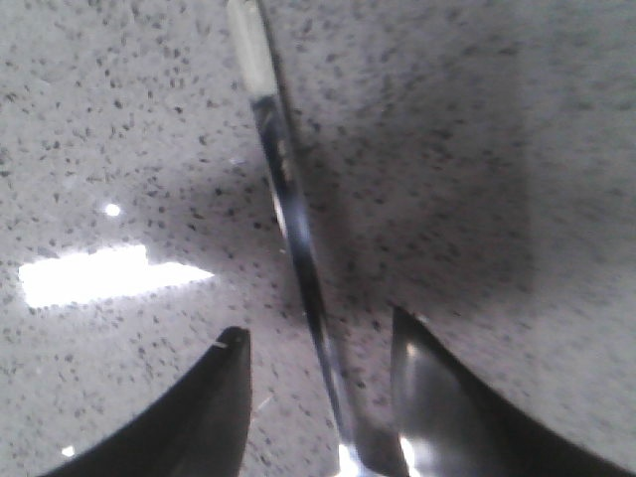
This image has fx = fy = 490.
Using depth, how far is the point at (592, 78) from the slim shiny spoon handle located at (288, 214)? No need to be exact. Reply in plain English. Approximately 9 cm.
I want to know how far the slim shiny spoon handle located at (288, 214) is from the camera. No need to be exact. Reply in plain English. Depth: 14 cm.
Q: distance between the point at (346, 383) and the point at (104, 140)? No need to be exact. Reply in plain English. Around 10 cm.
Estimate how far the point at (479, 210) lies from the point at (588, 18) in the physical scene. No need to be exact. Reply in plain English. They're about 6 cm apart.
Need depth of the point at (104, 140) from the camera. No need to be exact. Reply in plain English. The point at (104, 140) sits about 14 cm away.
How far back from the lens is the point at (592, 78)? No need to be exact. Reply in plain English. Roughly 14 cm.
